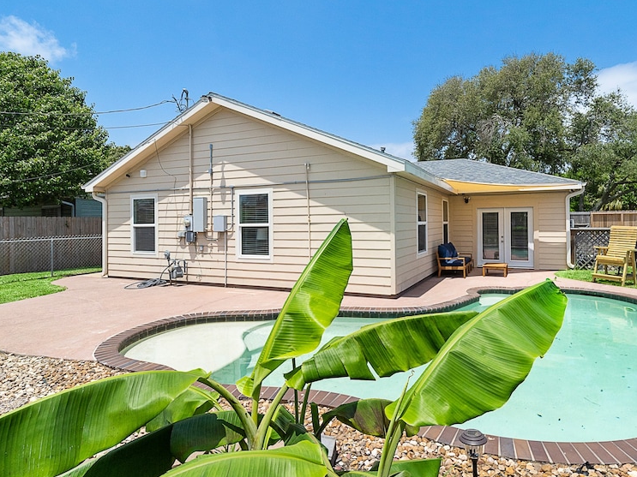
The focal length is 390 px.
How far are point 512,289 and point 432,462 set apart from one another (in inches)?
328

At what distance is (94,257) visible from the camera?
17.7 m

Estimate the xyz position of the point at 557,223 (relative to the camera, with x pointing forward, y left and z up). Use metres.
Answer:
(12.08, -8.16, 0.50)

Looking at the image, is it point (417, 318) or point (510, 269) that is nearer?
point (417, 318)

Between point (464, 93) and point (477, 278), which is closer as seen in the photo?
point (477, 278)

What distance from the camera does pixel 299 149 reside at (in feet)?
31.0

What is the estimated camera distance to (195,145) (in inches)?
434

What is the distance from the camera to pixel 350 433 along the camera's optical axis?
3.40 metres

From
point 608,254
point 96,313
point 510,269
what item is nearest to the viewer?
point 96,313

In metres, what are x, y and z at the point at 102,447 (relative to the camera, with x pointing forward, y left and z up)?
(1.29, 0.61, -0.61)

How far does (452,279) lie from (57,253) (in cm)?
1485

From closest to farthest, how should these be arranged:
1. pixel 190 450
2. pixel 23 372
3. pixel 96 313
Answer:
pixel 190 450 < pixel 23 372 < pixel 96 313

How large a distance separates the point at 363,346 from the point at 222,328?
6.16 meters

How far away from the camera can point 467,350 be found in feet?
4.70

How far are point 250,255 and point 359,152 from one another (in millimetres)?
4100

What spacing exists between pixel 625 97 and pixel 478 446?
3225 cm

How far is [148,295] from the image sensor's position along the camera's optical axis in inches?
398

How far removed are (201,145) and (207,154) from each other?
0.36 meters

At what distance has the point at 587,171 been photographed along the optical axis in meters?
25.1

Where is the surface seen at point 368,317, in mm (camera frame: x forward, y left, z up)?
(7599, -1034, -1512)

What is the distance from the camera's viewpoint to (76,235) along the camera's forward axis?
1726 cm

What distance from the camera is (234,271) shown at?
35.4 ft

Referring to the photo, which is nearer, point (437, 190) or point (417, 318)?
point (417, 318)
